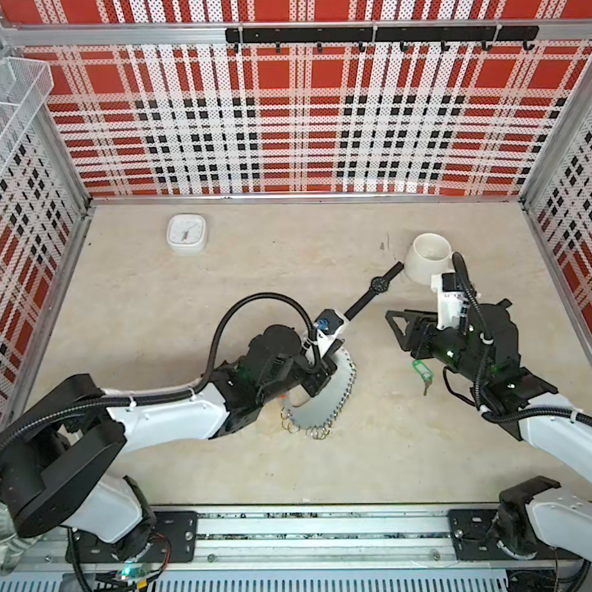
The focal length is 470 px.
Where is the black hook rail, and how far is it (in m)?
(363, 36), 0.920 m
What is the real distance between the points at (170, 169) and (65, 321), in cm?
45.5
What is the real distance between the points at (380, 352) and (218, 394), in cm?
44.8
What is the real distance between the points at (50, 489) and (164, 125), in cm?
87.1
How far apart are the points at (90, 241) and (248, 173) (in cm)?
43.4
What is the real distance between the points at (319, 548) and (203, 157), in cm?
88.7
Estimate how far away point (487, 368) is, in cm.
64.7
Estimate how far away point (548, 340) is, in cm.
97.7
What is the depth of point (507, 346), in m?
0.643
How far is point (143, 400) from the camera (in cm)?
51.5
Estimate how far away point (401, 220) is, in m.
1.204
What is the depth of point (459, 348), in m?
0.727
